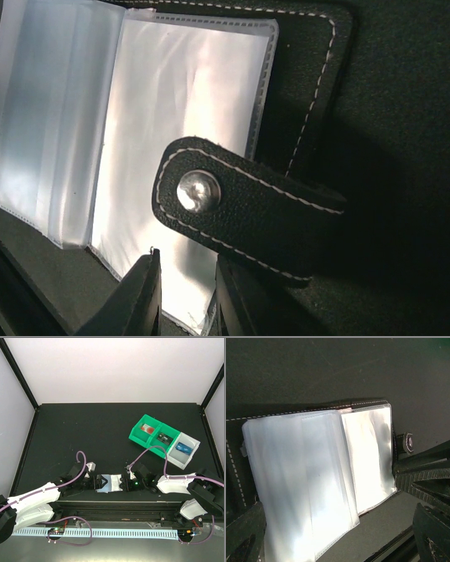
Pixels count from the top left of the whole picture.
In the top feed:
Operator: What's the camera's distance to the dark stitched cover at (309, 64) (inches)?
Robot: I'd estimate 3.2 in.
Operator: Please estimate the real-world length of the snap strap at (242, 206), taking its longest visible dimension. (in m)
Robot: I'd guess 0.039 m.
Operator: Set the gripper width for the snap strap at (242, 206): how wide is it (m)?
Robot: Around 0.021 m across.
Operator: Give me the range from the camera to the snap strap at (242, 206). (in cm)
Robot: Roughly 6.8 cm.
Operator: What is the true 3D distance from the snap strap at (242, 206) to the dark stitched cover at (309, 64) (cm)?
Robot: I'd say 4.1 cm.
